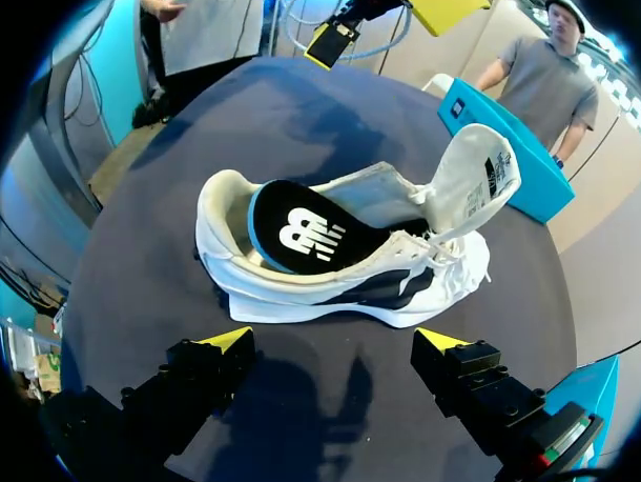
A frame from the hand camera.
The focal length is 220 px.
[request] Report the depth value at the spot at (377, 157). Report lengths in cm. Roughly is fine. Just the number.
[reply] 33
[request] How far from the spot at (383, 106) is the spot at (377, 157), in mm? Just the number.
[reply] 238
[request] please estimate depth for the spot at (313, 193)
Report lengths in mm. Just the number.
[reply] 146
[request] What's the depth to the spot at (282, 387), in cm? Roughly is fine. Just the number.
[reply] 16
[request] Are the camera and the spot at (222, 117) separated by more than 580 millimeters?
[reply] no
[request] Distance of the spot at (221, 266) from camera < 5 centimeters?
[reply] no
